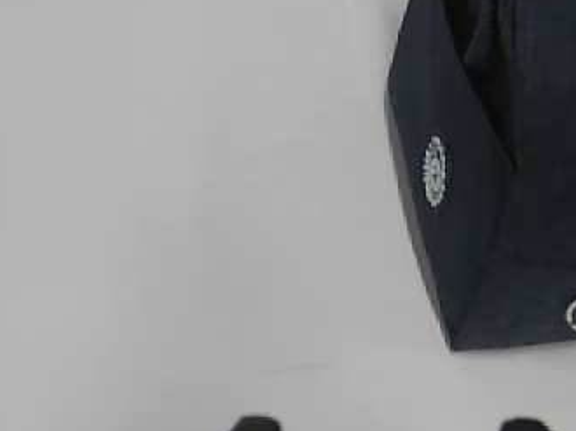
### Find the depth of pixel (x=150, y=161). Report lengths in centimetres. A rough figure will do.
46

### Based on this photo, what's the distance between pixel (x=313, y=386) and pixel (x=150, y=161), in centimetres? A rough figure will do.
16

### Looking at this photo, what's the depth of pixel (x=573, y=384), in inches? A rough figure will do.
14

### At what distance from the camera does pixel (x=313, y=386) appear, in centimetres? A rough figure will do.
36

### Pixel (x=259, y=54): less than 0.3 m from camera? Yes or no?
No

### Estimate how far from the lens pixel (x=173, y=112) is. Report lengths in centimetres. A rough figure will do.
49

